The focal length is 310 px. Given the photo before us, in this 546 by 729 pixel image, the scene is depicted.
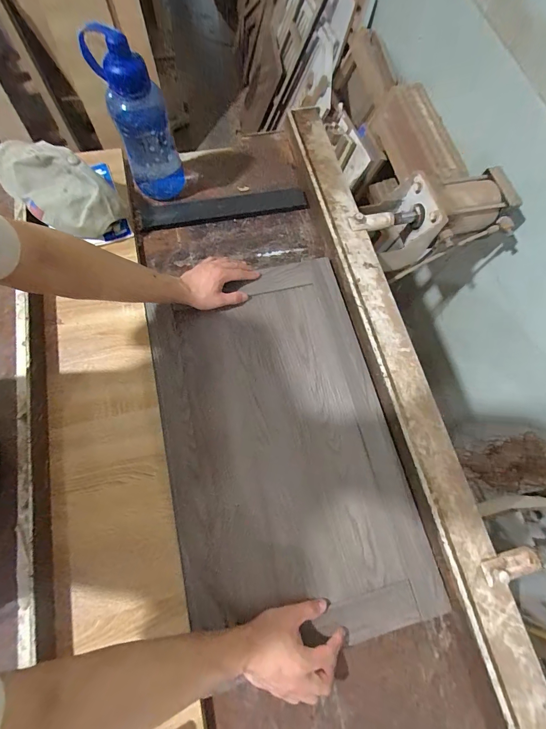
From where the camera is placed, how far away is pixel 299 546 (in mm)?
505

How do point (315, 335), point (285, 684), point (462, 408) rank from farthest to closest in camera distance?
point (462, 408) > point (315, 335) > point (285, 684)

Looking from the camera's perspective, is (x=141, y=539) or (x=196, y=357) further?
(x=196, y=357)

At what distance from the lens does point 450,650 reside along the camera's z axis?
480 millimetres

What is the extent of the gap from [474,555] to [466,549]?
0.014 metres

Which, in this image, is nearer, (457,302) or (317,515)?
(317,515)

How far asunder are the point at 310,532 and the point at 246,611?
145mm

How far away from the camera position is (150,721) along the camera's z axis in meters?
0.308

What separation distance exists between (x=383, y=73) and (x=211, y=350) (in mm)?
1090

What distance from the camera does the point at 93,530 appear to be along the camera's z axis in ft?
1.570

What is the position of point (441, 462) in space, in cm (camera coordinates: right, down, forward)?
(29.1, 16.8, 54.1)

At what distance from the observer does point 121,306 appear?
0.591 metres

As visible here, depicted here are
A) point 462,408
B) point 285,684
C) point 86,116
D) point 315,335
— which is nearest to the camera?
point 285,684

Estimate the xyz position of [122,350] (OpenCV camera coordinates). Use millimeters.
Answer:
(-273, -26, 568)

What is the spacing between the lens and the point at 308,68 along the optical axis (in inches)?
48.67

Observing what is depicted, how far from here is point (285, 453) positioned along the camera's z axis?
0.554m

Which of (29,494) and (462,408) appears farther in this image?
(462,408)

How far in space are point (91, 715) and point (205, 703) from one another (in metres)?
0.253

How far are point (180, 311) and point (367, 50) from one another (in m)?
1.172

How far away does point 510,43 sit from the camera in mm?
632

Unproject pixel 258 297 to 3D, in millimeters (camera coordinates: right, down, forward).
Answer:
(-30, -136, 636)

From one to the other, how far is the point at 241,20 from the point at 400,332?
6.828 feet

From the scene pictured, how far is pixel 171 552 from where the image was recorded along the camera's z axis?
0.487m
